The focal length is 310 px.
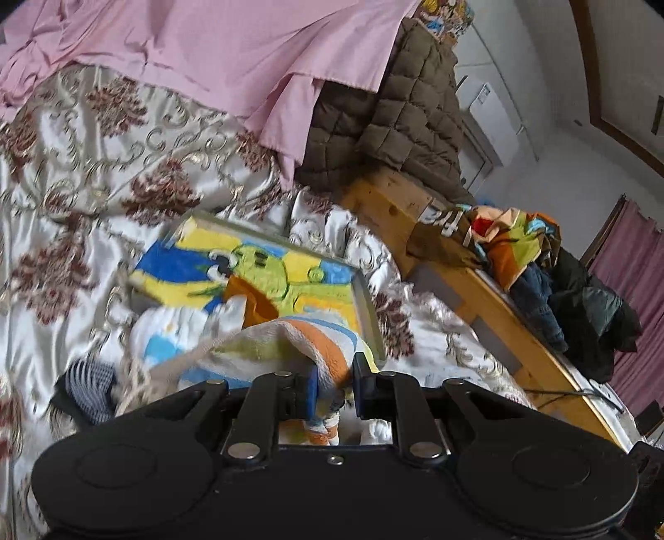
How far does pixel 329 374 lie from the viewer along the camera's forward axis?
13.3 centimetres

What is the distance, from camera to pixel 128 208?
0.439 meters

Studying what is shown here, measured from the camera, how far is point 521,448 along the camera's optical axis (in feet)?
0.175

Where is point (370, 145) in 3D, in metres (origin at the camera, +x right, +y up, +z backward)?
(0.090, 0.366, -0.747)

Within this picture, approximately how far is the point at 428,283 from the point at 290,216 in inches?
14.40

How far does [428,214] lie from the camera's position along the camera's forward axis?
29.19 inches

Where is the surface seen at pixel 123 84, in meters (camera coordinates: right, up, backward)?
(-0.476, 0.452, -0.459)

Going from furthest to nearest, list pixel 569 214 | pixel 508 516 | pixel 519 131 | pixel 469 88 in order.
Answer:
pixel 569 214
pixel 519 131
pixel 469 88
pixel 508 516

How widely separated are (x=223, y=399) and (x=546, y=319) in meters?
0.603

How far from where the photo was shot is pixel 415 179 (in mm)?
867

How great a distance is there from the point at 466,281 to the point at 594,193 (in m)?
2.699

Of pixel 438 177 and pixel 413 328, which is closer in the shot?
pixel 413 328

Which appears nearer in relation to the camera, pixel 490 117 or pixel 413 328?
pixel 413 328

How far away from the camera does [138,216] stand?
47.1 cm

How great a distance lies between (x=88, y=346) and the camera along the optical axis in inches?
9.84

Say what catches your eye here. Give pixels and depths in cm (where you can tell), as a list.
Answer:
- satin bedspread (83,175): 36.6 cm
- pink sheet (216,54): 72.9 cm
- tray (369,303): 55.2 cm
- brown quilted jacket (407,108): 72.1 cm
- striped towel (299,345): 14.3 cm
- cartoon towel (257,274)

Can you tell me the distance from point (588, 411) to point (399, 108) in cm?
84.2

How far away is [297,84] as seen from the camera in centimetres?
71.7
